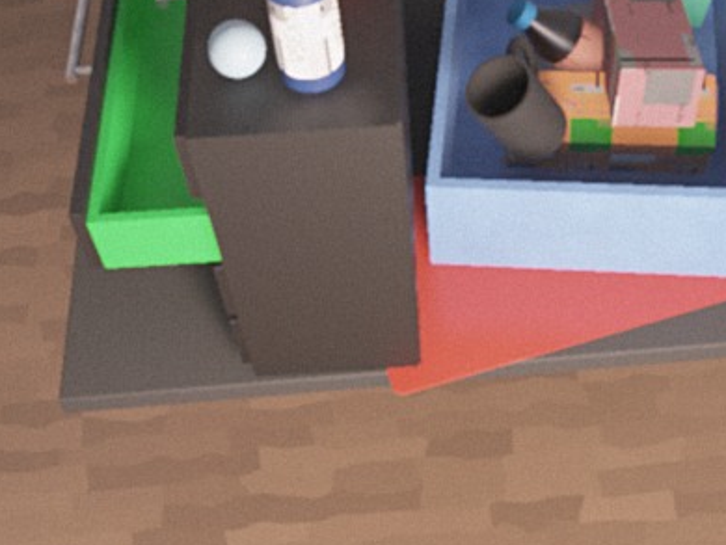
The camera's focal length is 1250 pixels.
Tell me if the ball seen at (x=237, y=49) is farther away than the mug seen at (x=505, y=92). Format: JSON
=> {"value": false}
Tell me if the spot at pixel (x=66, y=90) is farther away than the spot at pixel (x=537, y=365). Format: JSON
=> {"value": true}
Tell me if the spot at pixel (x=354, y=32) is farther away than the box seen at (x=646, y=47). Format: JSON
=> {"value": false}
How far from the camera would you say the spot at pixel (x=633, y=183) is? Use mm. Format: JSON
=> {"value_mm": 1268}
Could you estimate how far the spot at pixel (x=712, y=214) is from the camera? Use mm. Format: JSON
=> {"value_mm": 1123}
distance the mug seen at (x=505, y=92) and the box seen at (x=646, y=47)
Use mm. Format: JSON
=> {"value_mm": 138}
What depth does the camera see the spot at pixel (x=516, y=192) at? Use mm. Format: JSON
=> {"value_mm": 1129}
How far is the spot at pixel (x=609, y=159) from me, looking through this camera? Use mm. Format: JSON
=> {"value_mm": 1247}
